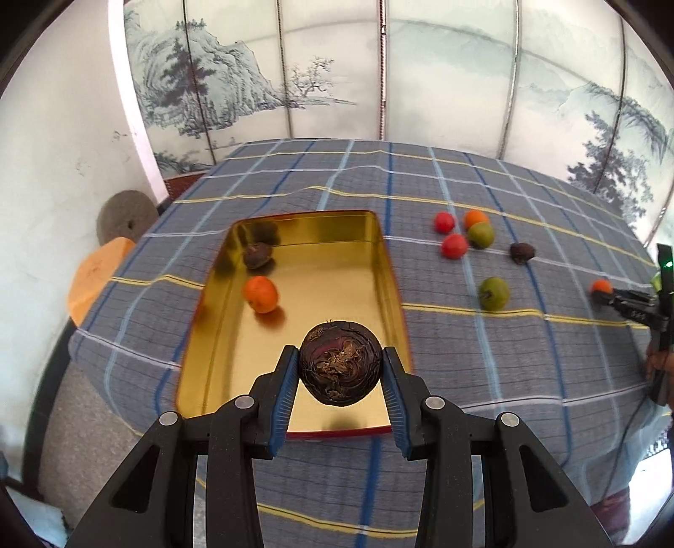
Q1. What depth would a depth sensor at the camera report for the spot at pixel column 483, row 420? In centimeters, please. Digits only.
A1. 6.4

Q2. Are the camera and the spot at pixel column 557, row 316 separated by more than 10 cm? Yes or no?
A2. Yes

Q3. As seen in the photo, which lies farther from the camera: the spot at pixel column 351, row 481 or the spot at pixel column 283, row 408?
A3. spot at pixel column 351, row 481

Q4. Compute the depth of the spot at pixel column 308, row 357 in camera coordinates. In centimeters, please. Digits only.
A4. 10.6

Q5. Please tell me the depth of the spot at pixel column 446, row 232 as seen from the camera. In centimeters, please. Digits only.
A5. 34.1

